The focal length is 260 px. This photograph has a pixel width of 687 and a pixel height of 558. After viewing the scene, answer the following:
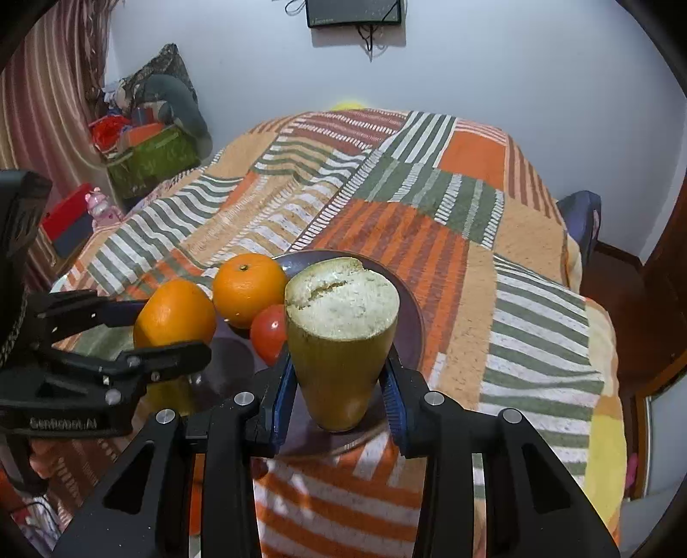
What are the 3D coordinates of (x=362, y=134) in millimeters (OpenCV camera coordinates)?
(49, -282, 441)

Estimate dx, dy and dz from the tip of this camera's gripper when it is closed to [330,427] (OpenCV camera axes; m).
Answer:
(-0.004, 0.042, 0.002)

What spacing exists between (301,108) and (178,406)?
134.2 cm

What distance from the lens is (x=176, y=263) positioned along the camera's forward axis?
28.6 cm

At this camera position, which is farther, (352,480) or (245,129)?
(245,129)

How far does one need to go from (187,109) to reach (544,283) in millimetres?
1662

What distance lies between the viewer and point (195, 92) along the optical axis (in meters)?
1.070

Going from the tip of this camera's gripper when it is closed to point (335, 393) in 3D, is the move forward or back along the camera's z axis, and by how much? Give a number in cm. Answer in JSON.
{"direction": "back", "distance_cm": 3.5}

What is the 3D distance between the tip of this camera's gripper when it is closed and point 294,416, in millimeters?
71

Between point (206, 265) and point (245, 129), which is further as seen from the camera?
point (245, 129)

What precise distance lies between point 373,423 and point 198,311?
12.4 cm

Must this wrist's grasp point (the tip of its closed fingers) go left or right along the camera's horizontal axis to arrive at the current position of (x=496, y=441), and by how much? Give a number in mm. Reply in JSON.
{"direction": "right", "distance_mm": 47}

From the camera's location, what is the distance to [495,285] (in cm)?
22.5

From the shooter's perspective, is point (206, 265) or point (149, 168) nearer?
point (206, 265)

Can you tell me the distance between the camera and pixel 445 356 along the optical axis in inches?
7.27

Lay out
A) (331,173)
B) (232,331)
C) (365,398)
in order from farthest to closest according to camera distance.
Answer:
1. (331,173)
2. (232,331)
3. (365,398)

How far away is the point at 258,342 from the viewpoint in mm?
177

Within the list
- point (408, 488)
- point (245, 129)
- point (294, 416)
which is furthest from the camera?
point (245, 129)

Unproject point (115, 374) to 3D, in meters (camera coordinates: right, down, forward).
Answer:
(-0.091, 0.037, 0.077)

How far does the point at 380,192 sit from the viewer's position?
345mm

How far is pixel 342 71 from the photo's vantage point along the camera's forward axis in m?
0.909

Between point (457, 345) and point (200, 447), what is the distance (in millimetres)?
188

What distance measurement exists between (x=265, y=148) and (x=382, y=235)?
0.976 feet

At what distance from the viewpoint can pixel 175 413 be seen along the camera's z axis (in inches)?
2.54

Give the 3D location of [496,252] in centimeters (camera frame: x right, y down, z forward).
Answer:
(20.3, -4.0, 29.1)

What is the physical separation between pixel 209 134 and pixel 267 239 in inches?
58.88

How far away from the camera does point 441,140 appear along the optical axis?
418 mm
